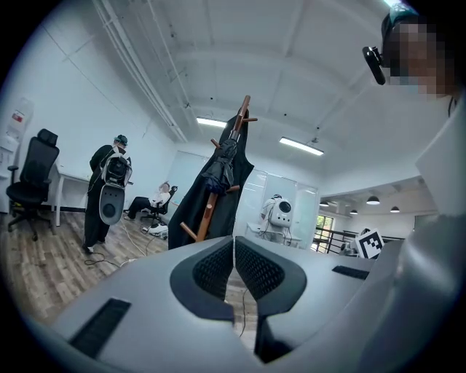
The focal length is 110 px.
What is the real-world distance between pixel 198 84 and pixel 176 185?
318.8 cm

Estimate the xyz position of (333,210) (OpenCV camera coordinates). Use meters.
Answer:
(4.439, 1.138, 3.860)

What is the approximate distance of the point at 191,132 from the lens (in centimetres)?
388.0

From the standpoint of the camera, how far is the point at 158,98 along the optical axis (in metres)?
1.828

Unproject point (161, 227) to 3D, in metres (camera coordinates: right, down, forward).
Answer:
(-1.593, 0.939, 2.057)

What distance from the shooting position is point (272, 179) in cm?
379.9

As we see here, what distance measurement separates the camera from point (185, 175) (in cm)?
355.2

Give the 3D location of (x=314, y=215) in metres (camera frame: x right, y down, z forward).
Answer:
(3.082, 1.199, 3.581)

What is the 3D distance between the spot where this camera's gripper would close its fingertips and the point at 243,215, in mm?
3476

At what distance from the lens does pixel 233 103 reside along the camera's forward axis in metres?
2.867

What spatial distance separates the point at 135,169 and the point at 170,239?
3060 mm

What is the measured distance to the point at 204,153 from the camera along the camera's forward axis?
374.0 cm

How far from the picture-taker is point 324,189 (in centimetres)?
356.7

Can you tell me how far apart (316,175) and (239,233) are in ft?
12.296

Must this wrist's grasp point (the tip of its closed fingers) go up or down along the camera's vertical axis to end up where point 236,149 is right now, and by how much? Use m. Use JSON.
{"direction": "up", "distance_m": 0.199}

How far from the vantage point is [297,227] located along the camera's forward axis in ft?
11.705

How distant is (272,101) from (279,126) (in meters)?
0.861

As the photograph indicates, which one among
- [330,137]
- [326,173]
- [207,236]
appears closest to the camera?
[207,236]

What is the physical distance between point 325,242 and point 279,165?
132.72 inches

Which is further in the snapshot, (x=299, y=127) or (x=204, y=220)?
(x=299, y=127)

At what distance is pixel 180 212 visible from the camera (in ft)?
1.587

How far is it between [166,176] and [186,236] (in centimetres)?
390.8

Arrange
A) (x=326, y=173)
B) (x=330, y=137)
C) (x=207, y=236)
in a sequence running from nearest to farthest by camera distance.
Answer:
(x=207, y=236) < (x=330, y=137) < (x=326, y=173)

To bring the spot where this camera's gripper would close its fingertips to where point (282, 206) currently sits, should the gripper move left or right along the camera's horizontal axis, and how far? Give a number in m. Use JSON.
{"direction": "right", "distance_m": 0.714}

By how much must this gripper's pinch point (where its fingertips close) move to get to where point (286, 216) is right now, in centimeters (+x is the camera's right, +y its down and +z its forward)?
(75.6, 41.6, 138.0)

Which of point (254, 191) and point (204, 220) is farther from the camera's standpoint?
point (254, 191)

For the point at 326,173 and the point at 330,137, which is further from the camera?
the point at 326,173
